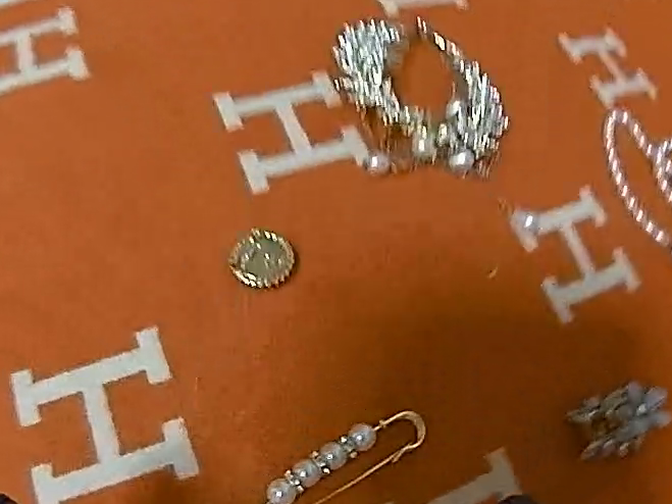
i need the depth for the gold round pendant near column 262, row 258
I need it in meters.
0.190 m
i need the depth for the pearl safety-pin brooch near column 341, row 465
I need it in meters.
0.170 m
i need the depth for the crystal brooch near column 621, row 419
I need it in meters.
0.172 m
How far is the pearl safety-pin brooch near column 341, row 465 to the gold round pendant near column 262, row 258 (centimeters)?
6.6 cm
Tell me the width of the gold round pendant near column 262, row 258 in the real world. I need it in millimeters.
20 mm
